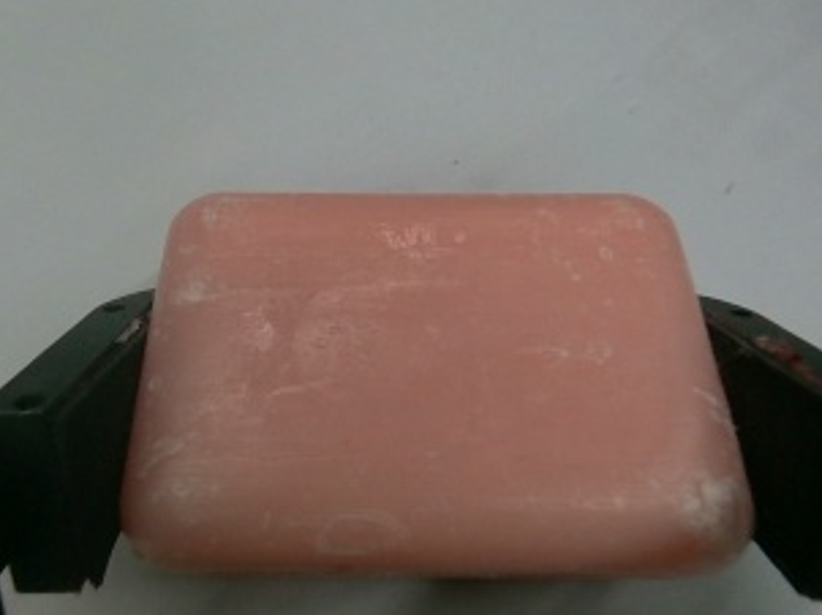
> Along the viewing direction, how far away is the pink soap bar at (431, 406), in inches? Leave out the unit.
3
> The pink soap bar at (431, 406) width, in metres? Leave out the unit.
0.05
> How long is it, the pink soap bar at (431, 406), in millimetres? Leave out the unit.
72
